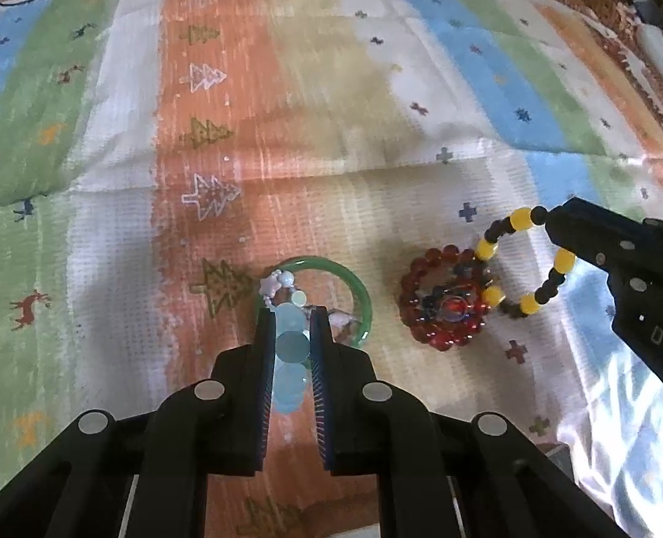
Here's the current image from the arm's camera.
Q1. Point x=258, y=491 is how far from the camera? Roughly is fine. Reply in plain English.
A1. Its depth is about 180 millimeters.

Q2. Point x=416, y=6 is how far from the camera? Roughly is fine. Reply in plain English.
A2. Its depth is about 399 millimeters.

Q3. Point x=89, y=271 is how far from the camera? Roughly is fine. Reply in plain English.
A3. Its depth is about 203 millimeters.

